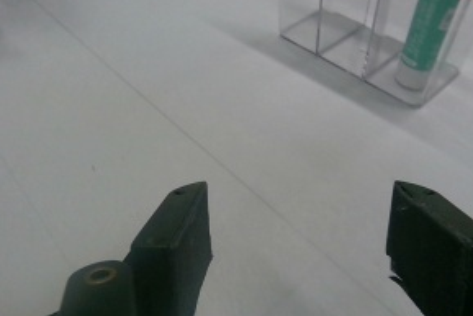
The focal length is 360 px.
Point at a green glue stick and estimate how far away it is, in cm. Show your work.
Pixel: (436, 9)
Edges: (410, 31), (441, 43)
Size in pixels = √((441 - 410)² + (43 - 31)²) = 33 px
Actual size ≈ 1.8 cm
Depth = focal length · actual size / size in pixels = 360 · 1.8 / 33 = 19.6 cm
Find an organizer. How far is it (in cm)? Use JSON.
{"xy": [396, 36], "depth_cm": 20.3}
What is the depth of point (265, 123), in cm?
22.3
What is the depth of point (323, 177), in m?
0.20
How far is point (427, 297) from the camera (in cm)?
8.2
